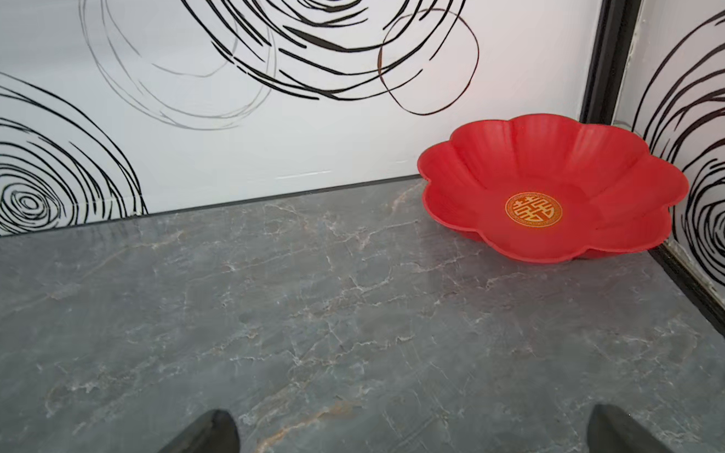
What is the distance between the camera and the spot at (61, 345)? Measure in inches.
14.5
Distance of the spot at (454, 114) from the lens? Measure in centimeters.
46.8
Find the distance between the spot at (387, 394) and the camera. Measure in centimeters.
26.9
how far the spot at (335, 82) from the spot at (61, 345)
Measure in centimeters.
36.1
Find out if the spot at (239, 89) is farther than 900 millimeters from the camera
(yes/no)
No
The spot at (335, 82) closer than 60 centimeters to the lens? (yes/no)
Yes
